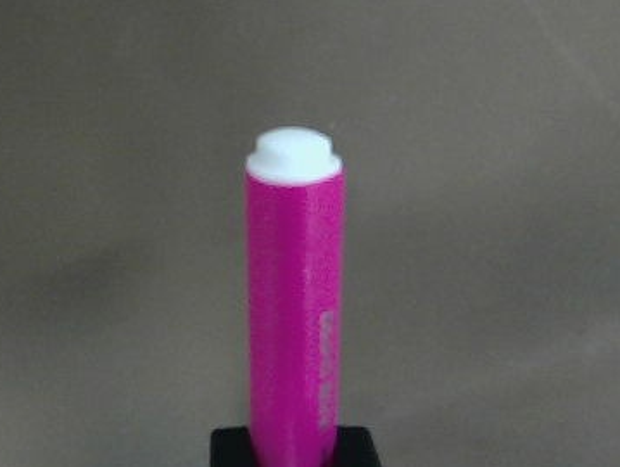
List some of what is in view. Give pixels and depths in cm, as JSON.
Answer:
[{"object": "pen", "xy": [291, 289], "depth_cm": 13.4}]

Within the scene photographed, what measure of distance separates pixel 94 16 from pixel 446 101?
7.7 cm

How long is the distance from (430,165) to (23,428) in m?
0.113

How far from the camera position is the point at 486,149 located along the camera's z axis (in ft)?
0.602

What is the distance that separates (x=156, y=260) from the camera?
7.10 inches

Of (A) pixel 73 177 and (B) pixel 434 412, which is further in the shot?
(B) pixel 434 412

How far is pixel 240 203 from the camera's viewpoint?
0.585ft

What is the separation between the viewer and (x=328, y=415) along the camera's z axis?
144 millimetres

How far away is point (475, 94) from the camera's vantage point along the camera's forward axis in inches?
7.04

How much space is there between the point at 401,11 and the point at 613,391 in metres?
0.110

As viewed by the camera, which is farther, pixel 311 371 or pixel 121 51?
pixel 121 51

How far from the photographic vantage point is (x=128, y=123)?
0.168 m

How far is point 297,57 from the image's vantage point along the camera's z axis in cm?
17.0

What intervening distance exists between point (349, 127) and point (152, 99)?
0.043m

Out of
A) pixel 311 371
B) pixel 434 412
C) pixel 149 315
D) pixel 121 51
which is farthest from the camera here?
pixel 434 412

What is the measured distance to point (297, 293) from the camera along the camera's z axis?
0.134 m

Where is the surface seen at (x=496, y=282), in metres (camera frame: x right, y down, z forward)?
(0.043, 0.011, 0.196)

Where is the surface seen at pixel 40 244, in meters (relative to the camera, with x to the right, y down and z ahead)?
(-0.059, 0.003, 0.174)
